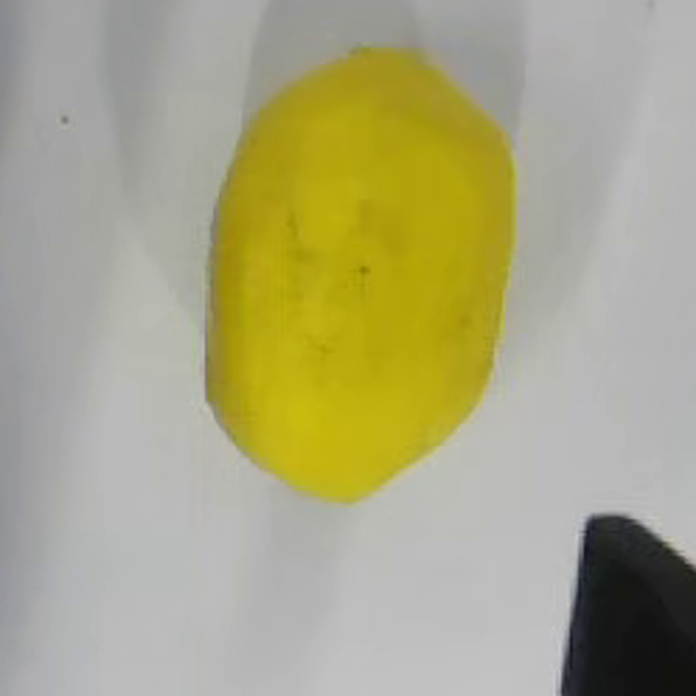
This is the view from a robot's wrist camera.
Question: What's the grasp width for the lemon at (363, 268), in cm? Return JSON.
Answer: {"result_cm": 4.4}

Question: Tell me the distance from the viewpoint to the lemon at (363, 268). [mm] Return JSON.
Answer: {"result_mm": 194}

